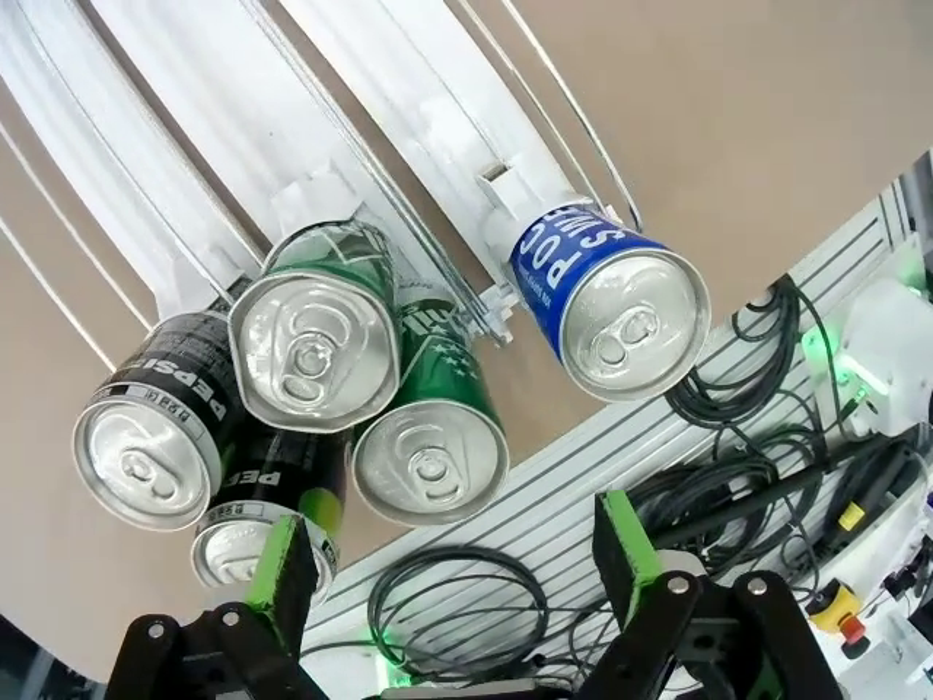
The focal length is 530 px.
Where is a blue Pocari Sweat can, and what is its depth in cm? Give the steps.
Location: (617, 302)
Edge pixels: (548, 339), (675, 254)
Apparent span = sqrt((675 - 548)^2 + (339 - 254)^2) = 153 px
Physical span ≈ 4.7 cm
Distance = focal length * physical span / apparent span = 530 * 4.7 / 153 = 16.3 cm
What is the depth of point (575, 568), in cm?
60.4
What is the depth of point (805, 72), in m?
0.26
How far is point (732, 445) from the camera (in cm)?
55.4
